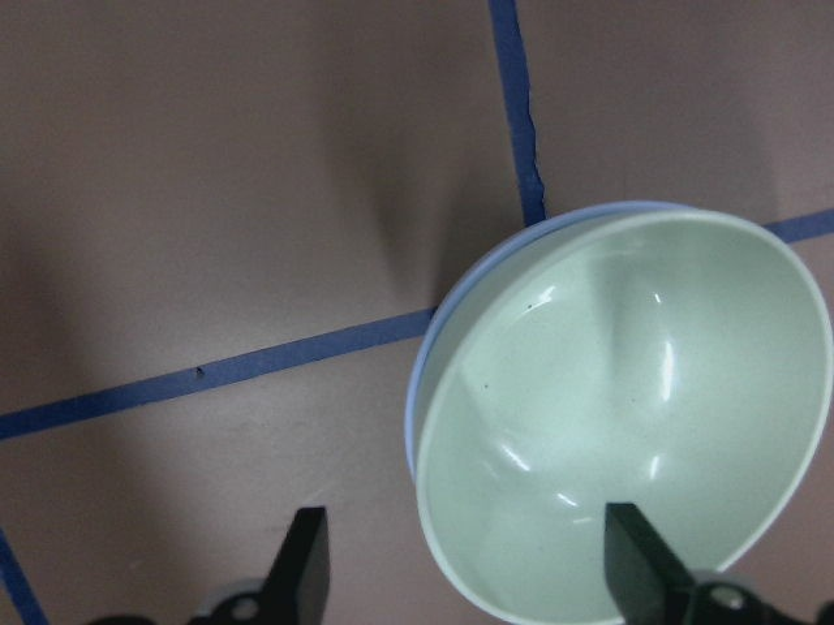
To reach the green bowl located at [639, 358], the hand has to go right.
Measured along the approach axis, the fingertips are short of the green bowl by 3 inches.
